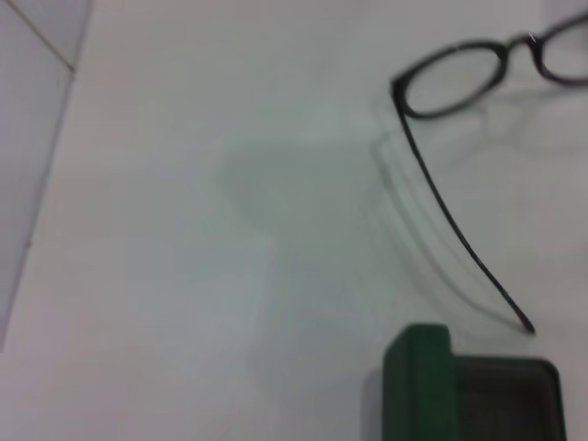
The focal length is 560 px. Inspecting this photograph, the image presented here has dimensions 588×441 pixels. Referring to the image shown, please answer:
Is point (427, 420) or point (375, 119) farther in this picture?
point (375, 119)

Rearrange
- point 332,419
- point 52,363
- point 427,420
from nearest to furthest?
point 427,420 < point 332,419 < point 52,363

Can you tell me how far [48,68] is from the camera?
1.301 feet

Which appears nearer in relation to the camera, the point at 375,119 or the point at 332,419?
the point at 332,419

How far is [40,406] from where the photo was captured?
331 mm

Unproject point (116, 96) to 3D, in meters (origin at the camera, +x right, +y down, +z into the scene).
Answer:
(-0.127, -0.093, 0.417)

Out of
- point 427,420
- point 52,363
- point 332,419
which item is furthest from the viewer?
point 52,363

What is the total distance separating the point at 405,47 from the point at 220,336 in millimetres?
223

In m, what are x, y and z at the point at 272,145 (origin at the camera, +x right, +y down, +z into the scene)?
(-0.010, -0.051, 0.368)

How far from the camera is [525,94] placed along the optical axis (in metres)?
0.340

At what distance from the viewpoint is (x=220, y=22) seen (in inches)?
16.65

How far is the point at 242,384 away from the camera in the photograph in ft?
1.013

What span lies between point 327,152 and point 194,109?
0.105 metres

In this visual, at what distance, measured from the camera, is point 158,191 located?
374 millimetres

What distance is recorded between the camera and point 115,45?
43.8cm

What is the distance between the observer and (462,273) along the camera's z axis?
0.305 metres

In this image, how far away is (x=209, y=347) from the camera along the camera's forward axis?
0.322 meters

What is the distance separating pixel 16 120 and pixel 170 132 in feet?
0.318

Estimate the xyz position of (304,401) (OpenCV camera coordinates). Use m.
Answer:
(0.009, 0.095, 0.297)

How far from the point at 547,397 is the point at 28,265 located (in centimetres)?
31.5

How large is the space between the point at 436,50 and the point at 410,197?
108 millimetres

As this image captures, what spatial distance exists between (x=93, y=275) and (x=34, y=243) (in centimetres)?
5.3

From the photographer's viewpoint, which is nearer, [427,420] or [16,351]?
[427,420]
